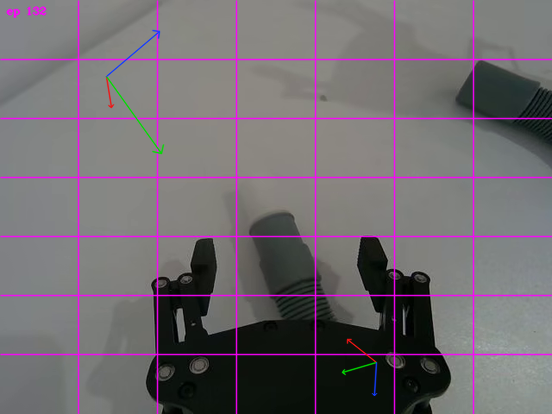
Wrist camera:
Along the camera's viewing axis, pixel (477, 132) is 227 millimeters out.
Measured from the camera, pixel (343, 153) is 221 millimeters away.
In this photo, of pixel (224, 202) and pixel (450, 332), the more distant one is pixel (224, 202).
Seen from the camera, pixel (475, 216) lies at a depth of 198 millimeters.
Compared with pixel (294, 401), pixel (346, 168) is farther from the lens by 134 millimeters.
